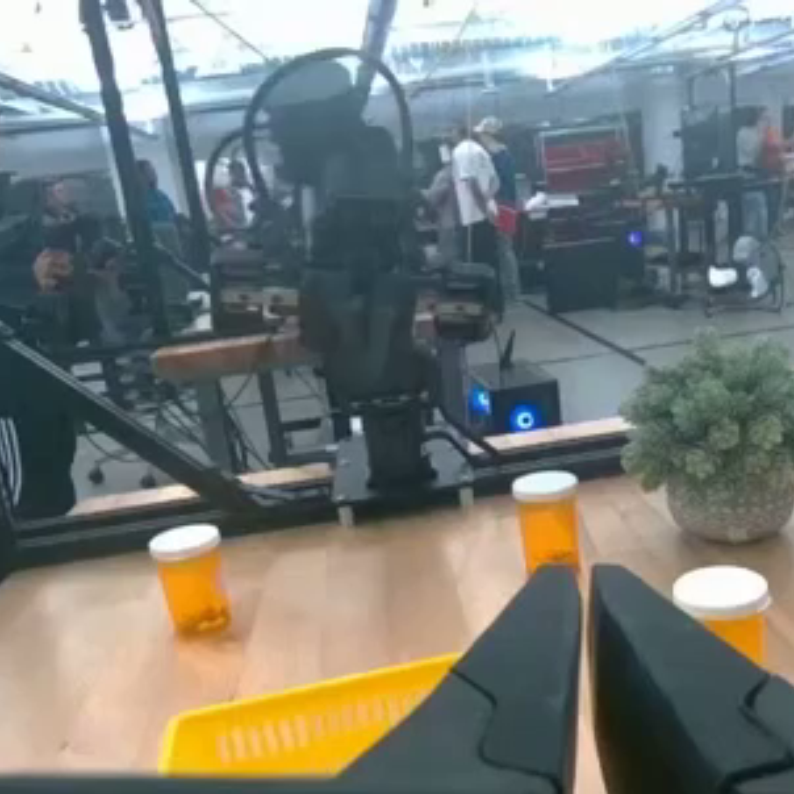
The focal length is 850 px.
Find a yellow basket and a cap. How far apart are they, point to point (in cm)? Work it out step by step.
Yellow basket: pixel (298, 732), depth ≈ 37.8 cm
Cap: pixel (724, 590), depth ≈ 40.2 cm
Difference in the image plane ≈ 20.7 cm
Depth difference = 40.2 - 37.8 = 2.4 cm
Distance = √(difference in the image plane² + depth difference²) = √(20.7² + 2.4²) = 20.8 cm
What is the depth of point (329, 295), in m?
0.567
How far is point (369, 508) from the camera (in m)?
0.720
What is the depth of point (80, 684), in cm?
51.2
